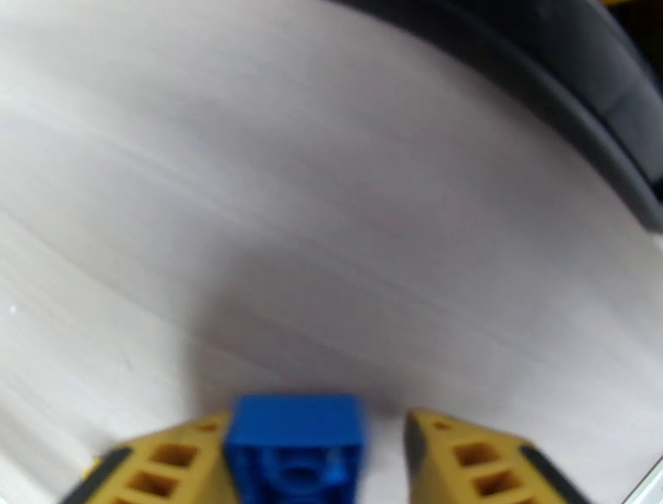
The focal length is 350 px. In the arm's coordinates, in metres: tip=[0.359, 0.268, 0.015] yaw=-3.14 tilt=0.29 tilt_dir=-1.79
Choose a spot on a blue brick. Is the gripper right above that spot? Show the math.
Blue brick: pixel (293, 448)
Spot straight below the gripper: (336, 426)
Gap right in the image ≈ -0.011 m
Gap up in the image ≈ 0.005 m, after correcting for the viewing angle (in raw pixels, the point is below the landing spot)
Image right, in the arm's axes = (cos(yaw), sin(yaw)) = (cos(-3.14), sin(-3.14)) = (-1.000, -0.002)
Image up, in the arm's axes = (-sin(yaw), cos(yaw)) = (0.002, -1.000)
Move = gap right × image right + gap up × image up = -0.011 × (-1.000, -0.002) + 0.005 × (0.002, -1.000) = (0.011, -0.005) m
New position = tip + move = (0.359, 0.268) + (0.011, -0.005) = (0.370, 0.263) m
Length of the move = √(0.011² + (-0.005)²) = 0.012 m
Lined up (within 0.02 m)? 0.012 < 0.02, so yes
